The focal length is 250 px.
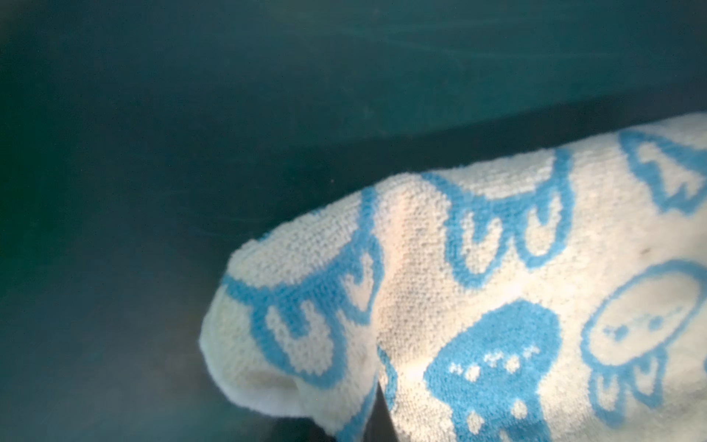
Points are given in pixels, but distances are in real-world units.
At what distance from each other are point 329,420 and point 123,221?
0.266 ft

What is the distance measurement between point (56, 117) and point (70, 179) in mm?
15

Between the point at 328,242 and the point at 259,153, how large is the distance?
0.033m

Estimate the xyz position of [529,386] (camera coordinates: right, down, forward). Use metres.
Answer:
(0.072, 0.059, 0.100)

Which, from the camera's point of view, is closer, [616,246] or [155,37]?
[155,37]

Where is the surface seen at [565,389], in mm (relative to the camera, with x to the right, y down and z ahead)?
(89, 62, 102)

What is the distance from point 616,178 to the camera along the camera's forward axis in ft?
0.256

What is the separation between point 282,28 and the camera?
0.218 ft

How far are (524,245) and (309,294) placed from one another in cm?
6.9

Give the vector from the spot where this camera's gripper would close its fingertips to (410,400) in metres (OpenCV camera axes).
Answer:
(0.024, 0.010, 0.000)

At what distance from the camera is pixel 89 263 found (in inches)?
3.00

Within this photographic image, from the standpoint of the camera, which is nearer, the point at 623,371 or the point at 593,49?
the point at 593,49

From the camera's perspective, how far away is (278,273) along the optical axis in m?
0.071

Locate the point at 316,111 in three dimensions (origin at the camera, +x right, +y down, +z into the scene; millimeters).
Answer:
(-10, -33, 73)

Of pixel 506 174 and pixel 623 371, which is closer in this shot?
pixel 506 174

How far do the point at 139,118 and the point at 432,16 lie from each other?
8.6 cm

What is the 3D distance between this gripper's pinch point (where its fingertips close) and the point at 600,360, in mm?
104

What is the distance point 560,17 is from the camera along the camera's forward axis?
7.4cm

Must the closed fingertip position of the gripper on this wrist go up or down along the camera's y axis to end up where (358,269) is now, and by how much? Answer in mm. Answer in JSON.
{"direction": "up", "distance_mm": 40}

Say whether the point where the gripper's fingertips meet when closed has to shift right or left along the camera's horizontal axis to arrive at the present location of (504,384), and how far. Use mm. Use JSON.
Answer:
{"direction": "right", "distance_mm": 62}

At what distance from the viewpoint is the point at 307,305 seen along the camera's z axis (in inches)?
2.77

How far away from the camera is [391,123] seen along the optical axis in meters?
0.076

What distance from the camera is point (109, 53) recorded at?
0.207 feet

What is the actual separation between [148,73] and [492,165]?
0.101 meters

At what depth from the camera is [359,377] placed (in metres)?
0.071
